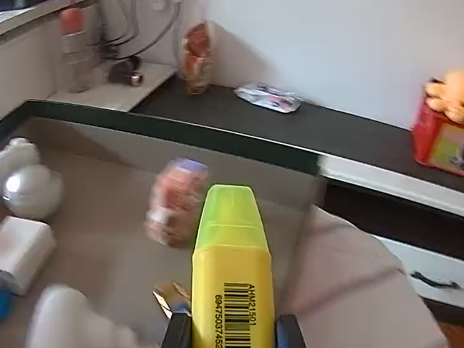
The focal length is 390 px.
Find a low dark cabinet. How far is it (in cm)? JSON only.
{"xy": [365, 138], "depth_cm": 105.3}
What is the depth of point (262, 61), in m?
1.150
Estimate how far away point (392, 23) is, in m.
0.940
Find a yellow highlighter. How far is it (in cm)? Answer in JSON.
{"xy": [236, 322], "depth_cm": 10.5}
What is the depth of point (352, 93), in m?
1.126
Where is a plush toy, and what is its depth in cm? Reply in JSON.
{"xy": [461, 95], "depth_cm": 83.6}
